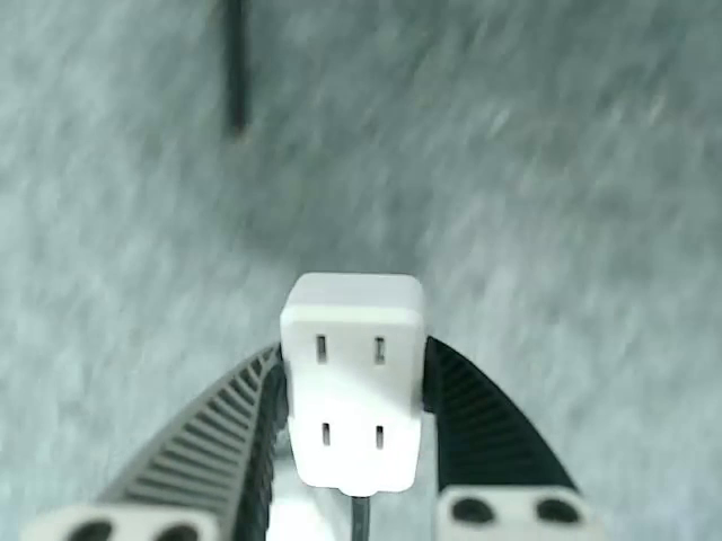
Compare the depth of the point at <661, 144> and the point at <192, 397>; which is closer to the camera?
the point at <661, 144>
From the viewpoint of this shot, is the white outlet socket at <352, 384> under 0.05 m away?
nope
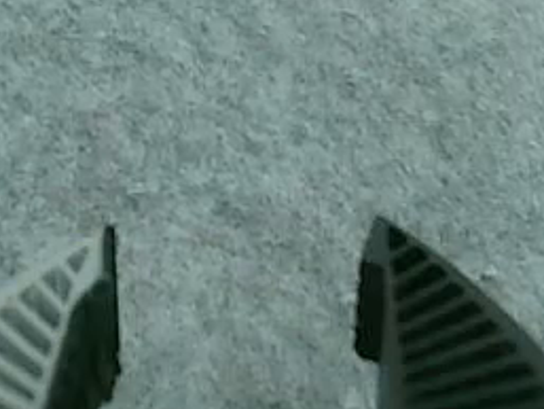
From the viewpoint of this shot, is the point at <92, 43> under 0.12 m away?
nope
